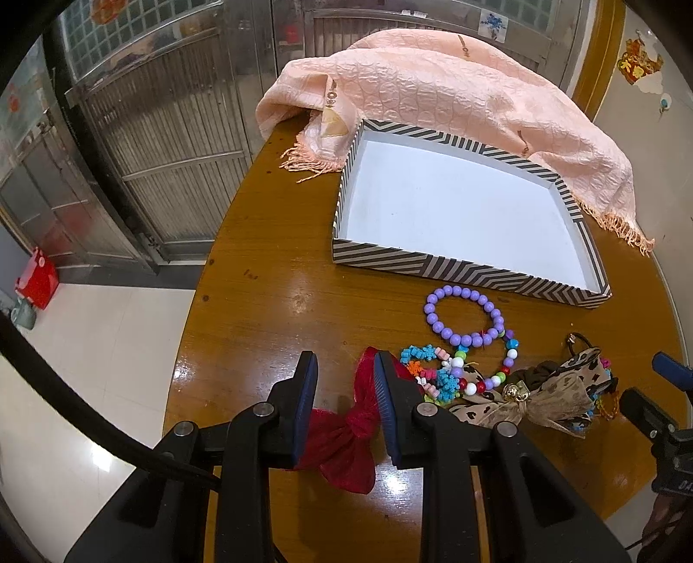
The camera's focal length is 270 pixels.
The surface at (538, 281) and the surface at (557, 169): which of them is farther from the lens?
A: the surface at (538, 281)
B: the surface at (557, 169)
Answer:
B
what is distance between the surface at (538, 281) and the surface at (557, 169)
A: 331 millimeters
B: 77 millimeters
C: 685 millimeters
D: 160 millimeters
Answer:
A
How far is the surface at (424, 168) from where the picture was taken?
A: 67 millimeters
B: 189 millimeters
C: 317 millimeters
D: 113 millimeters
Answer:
C
